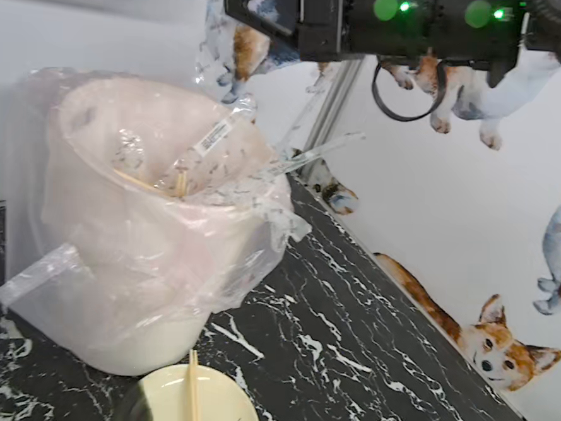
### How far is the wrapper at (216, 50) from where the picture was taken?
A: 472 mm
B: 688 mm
B: 688 mm

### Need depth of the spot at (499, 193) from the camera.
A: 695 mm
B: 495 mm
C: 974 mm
A: 695 mm

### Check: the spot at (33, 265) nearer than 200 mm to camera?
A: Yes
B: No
B: No

